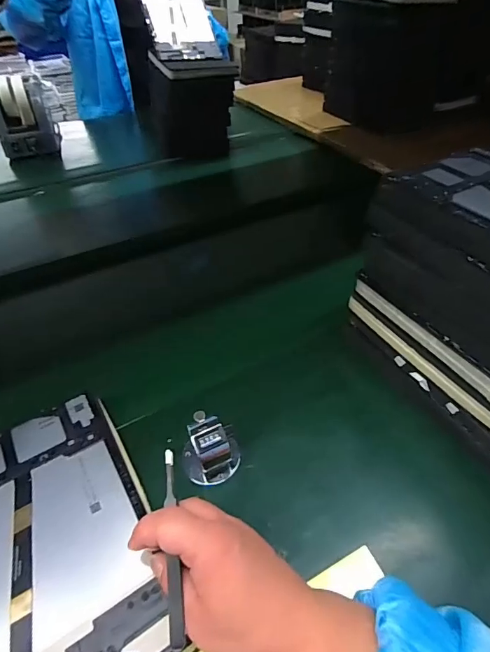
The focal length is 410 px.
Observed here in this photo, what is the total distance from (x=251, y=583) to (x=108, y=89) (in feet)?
4.242

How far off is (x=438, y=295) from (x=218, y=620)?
0.299 meters

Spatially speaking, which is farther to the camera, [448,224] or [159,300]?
[159,300]

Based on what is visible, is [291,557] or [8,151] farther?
[8,151]

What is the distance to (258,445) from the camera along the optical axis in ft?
1.351

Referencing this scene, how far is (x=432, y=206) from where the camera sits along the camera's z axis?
0.335m

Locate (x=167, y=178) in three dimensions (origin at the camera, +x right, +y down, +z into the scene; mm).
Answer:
(-185, -357, 983)

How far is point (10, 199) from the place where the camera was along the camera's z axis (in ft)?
2.852

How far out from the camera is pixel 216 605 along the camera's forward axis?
0.262 metres

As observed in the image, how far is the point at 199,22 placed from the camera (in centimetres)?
92.4

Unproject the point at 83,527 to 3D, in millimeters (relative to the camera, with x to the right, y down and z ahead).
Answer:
(-128, 160, 343)

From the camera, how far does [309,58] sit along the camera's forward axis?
47.13 inches

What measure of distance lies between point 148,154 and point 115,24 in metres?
0.339

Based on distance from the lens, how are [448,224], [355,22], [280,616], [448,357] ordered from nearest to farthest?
[280,616]
[448,224]
[448,357]
[355,22]

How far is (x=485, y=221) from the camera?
311 mm

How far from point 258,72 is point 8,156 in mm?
1173

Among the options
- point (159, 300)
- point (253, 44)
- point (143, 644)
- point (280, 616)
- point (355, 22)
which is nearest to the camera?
point (280, 616)

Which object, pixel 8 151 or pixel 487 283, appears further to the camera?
pixel 8 151

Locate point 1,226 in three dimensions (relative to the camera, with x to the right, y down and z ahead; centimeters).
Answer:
(-50.3, -20.9, 86.7)

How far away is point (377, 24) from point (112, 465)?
38.23 inches

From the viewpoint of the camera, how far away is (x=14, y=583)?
31.7 cm

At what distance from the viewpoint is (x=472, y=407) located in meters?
0.370

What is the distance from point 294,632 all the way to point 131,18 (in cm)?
138.6
